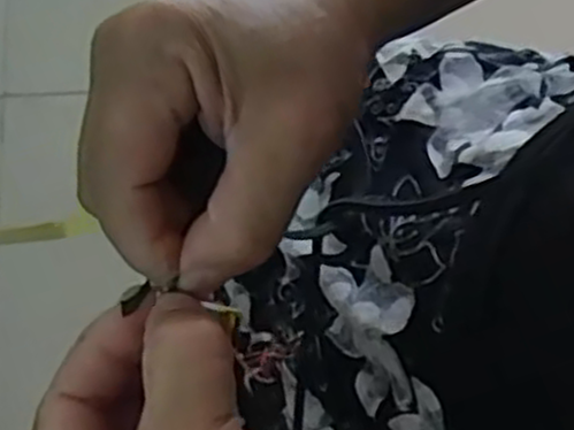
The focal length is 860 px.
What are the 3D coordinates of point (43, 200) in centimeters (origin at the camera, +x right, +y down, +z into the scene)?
(-33.0, -2.0, 115.2)

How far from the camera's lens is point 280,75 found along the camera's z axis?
22.1cm

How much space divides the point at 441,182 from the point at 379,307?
0.251 feet

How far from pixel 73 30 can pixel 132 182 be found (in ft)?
3.220

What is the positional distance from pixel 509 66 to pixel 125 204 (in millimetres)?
352

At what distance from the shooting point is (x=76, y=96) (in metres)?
1.140

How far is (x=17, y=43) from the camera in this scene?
3.639 feet

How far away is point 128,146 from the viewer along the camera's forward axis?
21.5cm

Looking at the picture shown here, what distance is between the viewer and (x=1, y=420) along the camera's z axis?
102.7cm

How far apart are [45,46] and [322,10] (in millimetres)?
957

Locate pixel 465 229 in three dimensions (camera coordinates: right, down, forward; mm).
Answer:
(81, 7, 398)

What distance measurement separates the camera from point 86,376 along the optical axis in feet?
0.749

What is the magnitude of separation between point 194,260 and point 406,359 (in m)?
0.207

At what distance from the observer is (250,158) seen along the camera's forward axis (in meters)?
0.220

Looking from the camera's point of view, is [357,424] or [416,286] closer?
[416,286]

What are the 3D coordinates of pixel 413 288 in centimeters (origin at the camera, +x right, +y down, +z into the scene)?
(6.1, 3.6, 42.3)

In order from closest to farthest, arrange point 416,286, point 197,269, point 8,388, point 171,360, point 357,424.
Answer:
point 171,360 < point 197,269 < point 416,286 < point 357,424 < point 8,388

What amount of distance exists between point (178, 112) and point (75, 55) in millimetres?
967

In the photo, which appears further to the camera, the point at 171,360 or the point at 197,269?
the point at 197,269

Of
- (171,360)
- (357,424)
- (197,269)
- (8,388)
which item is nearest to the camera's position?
(171,360)

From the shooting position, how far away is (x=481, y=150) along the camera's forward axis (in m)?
0.436

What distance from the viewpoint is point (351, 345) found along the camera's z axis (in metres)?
0.482

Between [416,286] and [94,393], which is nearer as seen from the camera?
[94,393]
